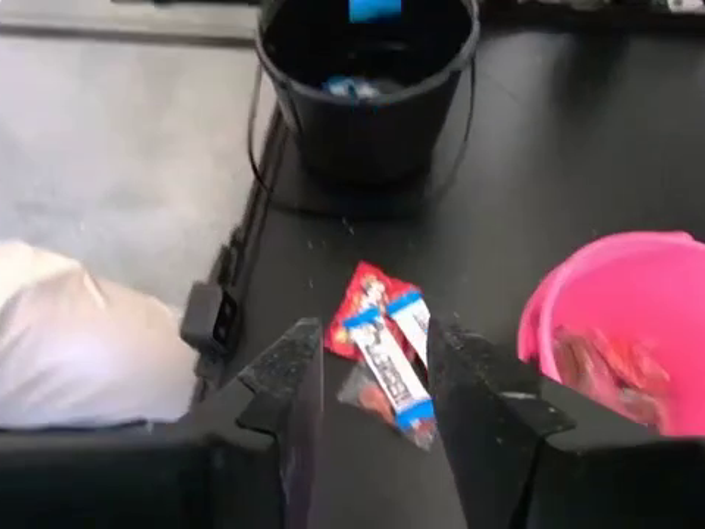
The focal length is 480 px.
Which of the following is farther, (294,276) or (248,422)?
(294,276)

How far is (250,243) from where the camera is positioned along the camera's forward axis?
446 mm

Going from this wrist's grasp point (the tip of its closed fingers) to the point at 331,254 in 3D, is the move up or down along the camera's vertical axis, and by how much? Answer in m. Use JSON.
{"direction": "up", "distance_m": 0.027}

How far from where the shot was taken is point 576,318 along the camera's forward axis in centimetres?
36.0

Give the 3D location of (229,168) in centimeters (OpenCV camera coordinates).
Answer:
(-38.9, -30.5, 149.0)

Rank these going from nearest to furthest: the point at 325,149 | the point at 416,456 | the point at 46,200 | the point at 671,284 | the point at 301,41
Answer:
the point at 671,284 < the point at 416,456 < the point at 325,149 < the point at 301,41 < the point at 46,200

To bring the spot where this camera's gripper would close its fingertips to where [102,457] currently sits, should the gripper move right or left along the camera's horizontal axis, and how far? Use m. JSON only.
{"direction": "left", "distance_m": 0.023}

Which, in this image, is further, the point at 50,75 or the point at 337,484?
the point at 50,75

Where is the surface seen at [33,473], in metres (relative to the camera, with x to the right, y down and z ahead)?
(-0.023, 0.015, 0.033)

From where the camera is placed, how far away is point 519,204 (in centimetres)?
45.5

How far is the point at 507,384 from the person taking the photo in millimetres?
74

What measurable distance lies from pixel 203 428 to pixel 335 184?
42.4cm

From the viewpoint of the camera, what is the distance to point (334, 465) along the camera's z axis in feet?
1.180

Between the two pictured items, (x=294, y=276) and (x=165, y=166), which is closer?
(x=294, y=276)

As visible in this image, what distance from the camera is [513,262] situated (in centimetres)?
42.9

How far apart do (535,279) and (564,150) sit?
0.149 meters

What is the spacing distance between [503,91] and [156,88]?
4.918 feet

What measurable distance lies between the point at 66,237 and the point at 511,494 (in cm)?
161.4

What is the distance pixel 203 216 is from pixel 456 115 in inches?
42.02

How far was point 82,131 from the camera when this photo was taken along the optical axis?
158.8cm

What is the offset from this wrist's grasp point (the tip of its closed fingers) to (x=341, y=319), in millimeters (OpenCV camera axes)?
(-15, 27, 285)

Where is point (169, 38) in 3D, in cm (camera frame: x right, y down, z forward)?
(-69.9, -86.2, 177.5)

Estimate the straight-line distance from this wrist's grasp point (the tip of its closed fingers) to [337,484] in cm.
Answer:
28.5

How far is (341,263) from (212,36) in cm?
168.2

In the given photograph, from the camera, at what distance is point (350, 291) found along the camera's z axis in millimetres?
410

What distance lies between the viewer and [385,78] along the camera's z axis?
0.500 meters

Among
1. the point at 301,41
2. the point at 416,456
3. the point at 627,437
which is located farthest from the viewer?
the point at 301,41
